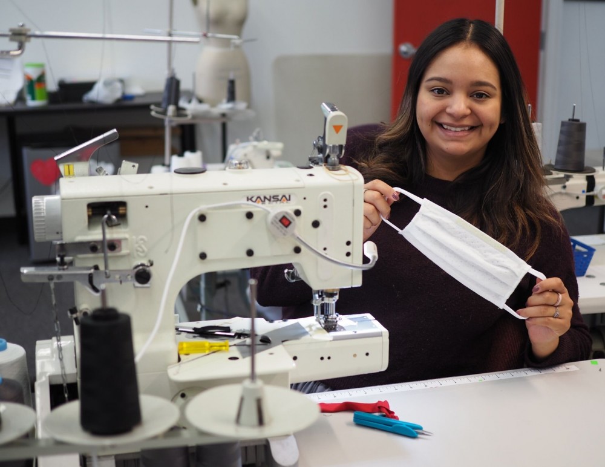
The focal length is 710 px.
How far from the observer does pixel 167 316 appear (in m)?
1.23

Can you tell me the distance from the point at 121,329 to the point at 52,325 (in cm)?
105

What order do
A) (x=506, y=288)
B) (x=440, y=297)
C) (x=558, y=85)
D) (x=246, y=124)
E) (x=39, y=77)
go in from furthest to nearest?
(x=246, y=124) → (x=39, y=77) → (x=558, y=85) → (x=440, y=297) → (x=506, y=288)

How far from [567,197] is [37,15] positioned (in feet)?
11.4

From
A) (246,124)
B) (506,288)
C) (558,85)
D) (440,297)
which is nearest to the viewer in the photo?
(506,288)

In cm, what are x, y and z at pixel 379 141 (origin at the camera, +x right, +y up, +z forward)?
(21, 25, 194)

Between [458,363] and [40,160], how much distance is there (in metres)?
3.14

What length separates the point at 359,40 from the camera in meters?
5.19

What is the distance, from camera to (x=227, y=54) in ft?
14.1

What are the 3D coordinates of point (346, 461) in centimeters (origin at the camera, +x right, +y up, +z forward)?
(8, -39, 122)

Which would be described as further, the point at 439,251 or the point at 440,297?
the point at 440,297

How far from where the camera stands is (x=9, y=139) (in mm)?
4379

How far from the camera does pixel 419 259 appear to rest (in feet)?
5.94

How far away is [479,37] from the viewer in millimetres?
1736

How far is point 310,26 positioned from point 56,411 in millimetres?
4542

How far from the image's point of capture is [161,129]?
182 inches

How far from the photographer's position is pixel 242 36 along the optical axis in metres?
5.02

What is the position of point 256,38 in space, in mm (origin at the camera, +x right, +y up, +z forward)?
(-324, 1383, 5062)

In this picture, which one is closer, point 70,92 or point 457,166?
point 457,166

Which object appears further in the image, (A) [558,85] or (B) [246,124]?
(B) [246,124]

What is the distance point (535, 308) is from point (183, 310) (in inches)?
75.9

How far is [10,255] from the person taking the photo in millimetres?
4066

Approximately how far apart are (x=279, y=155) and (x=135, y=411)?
2.37 meters
